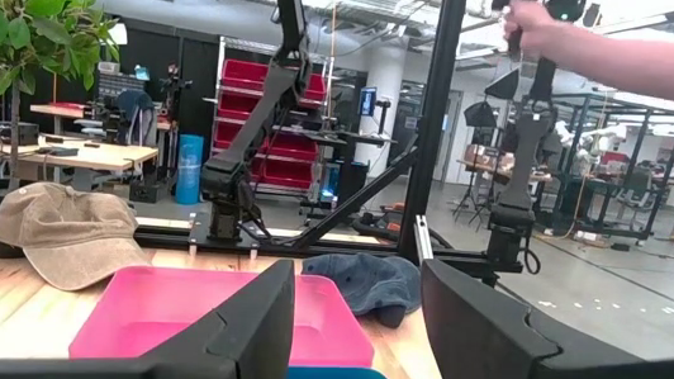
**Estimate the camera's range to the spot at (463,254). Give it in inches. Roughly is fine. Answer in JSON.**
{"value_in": 36}

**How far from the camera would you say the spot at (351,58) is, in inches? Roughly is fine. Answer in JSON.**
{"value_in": 200}

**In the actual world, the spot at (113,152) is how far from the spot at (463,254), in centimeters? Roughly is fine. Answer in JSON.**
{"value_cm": 185}

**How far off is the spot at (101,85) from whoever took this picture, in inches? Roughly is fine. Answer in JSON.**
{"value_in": 170}

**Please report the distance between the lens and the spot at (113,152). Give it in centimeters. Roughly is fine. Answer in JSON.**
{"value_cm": 206}

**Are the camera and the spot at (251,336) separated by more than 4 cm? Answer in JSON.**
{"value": true}

